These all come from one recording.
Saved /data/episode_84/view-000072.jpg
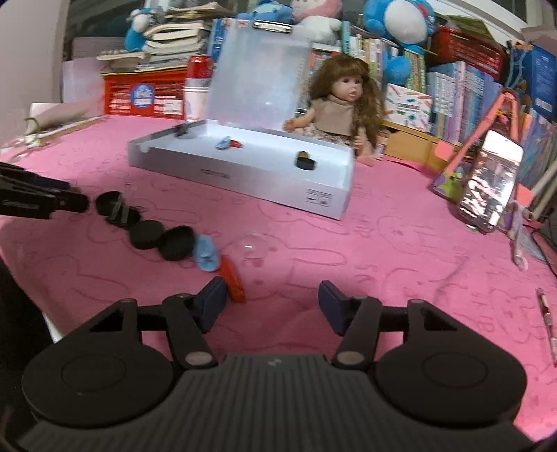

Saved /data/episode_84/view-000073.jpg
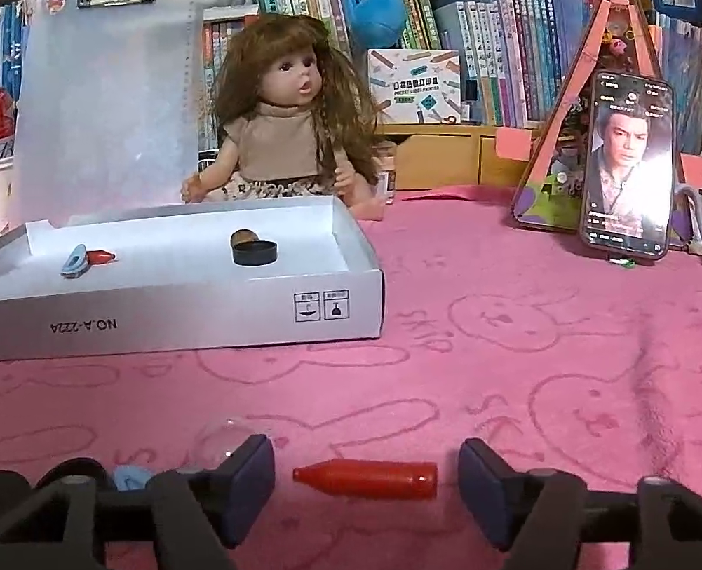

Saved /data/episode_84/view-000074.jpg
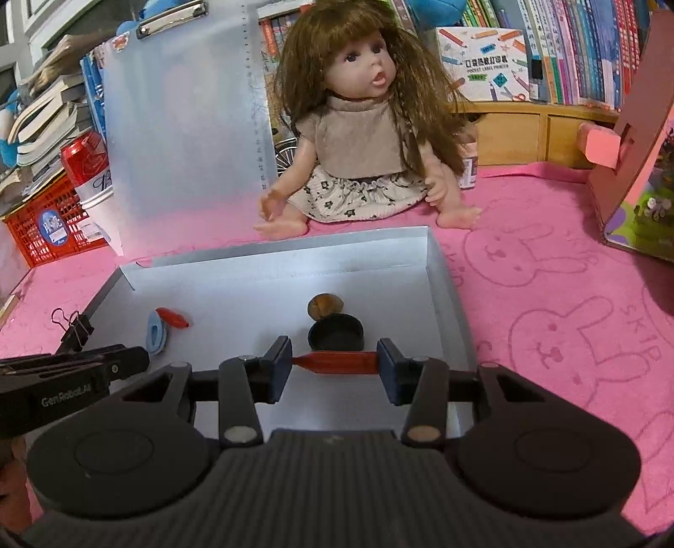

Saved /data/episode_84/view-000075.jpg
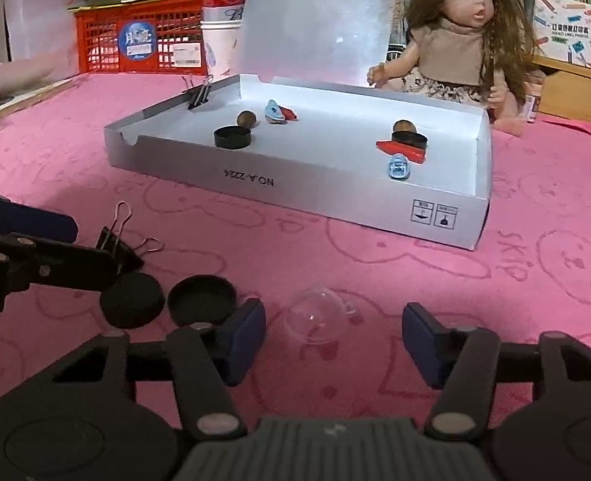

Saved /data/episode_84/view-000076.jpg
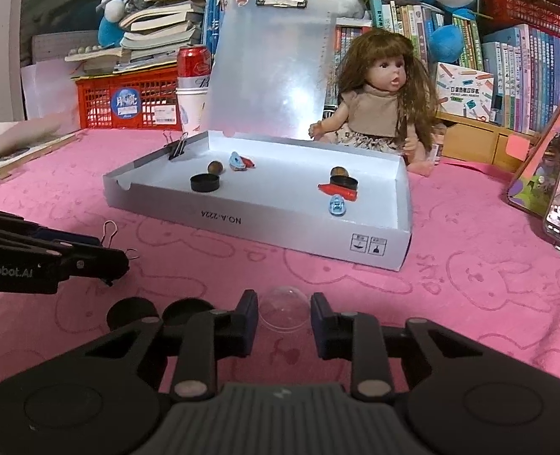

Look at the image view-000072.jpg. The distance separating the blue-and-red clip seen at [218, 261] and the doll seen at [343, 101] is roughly 46.8 centimeters.
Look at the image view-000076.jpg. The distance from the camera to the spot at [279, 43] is 52.7 centimeters.
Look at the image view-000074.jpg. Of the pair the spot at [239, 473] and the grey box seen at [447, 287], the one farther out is the grey box seen at [447, 287].
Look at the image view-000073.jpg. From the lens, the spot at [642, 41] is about 39.4 centimeters away.
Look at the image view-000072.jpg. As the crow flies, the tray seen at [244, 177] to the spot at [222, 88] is 40.6 centimeters.
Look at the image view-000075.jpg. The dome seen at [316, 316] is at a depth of 19.1 centimeters.
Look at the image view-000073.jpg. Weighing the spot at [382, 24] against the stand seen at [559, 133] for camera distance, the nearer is the stand seen at [559, 133].
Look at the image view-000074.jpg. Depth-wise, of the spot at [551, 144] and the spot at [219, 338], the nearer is the spot at [219, 338].
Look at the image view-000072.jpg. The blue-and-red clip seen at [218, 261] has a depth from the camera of 18.0 centimeters.
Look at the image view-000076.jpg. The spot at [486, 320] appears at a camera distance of 18.4 centimeters.
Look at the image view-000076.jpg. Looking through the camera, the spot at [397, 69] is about 42.5 centimeters away.
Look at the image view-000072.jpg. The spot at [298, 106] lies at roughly 57.0 centimeters from the camera.
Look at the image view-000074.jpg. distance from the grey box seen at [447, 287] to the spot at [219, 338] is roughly 15.9 centimeters
